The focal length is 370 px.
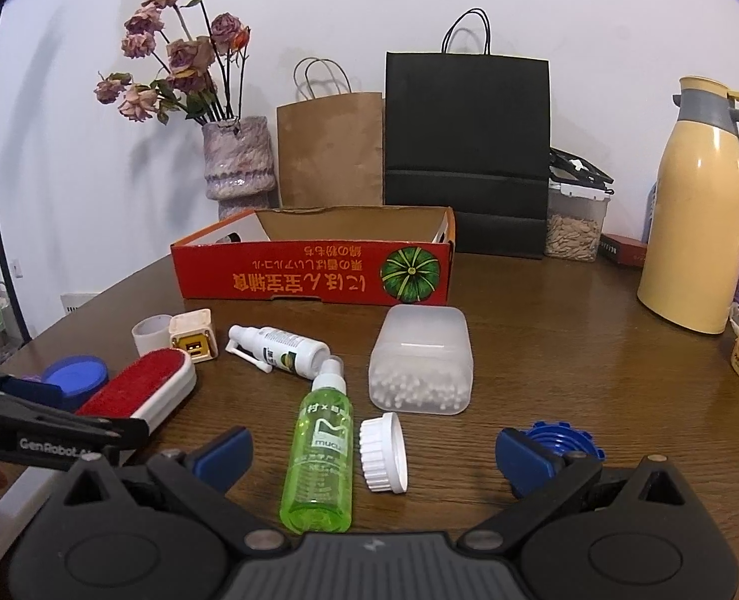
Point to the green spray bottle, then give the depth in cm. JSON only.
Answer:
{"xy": [320, 462], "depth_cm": 15.7}

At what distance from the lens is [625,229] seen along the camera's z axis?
1.944 ft

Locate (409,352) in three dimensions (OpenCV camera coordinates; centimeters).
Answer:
(2.4, 3.2, 22.4)

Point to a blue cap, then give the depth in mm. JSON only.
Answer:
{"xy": [558, 439], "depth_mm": 173}

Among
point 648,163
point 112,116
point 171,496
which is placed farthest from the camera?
point 112,116

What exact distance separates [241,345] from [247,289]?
0.123 meters

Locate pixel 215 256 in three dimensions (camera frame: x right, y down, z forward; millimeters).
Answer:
(-172, -52, 393)

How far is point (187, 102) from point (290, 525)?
695mm

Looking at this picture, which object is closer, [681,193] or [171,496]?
[171,496]

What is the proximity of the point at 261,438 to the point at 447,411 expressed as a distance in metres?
0.119

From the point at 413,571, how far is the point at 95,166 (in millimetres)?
1146

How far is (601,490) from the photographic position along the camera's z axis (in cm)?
6.9

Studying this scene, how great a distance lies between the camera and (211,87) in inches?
20.69

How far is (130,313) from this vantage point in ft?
1.340

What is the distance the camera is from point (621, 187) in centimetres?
56.6

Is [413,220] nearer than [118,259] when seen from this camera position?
Yes

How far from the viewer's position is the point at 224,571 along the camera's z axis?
41 millimetres

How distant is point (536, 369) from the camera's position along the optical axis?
0.270m

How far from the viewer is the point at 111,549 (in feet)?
0.130
